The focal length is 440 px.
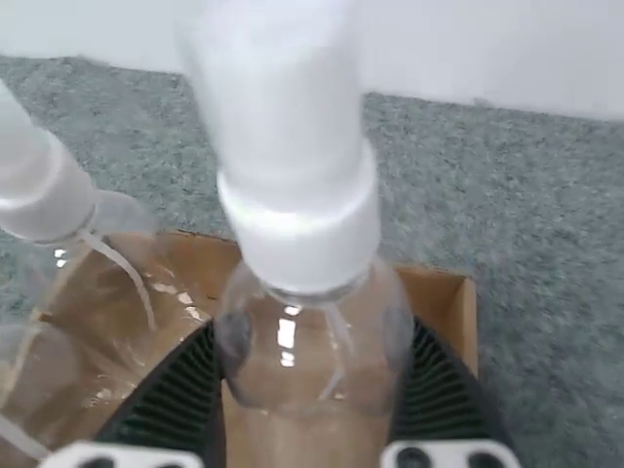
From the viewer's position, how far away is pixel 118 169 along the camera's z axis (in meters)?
0.387

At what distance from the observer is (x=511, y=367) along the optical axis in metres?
0.267

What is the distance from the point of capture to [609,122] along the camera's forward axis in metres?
0.345

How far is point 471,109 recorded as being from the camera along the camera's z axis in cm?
36.0

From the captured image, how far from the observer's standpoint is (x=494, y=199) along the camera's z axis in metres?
0.330

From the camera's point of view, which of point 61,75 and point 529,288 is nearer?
point 529,288

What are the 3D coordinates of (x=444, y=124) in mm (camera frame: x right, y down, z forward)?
(110, -87, 357)

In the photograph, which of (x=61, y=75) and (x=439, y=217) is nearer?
(x=439, y=217)

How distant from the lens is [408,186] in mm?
335

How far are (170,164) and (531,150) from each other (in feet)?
0.966

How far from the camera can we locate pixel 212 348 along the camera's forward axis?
0.106 meters

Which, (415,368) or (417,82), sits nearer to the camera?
(415,368)

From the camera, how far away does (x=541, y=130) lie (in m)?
0.346

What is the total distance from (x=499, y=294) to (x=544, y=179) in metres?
0.103

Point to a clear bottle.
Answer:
(304, 327)

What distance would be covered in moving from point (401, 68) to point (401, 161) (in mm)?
74

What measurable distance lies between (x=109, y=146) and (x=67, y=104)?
2.95 inches

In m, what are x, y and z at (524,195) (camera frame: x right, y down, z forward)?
(0.161, -0.028, 0.330)
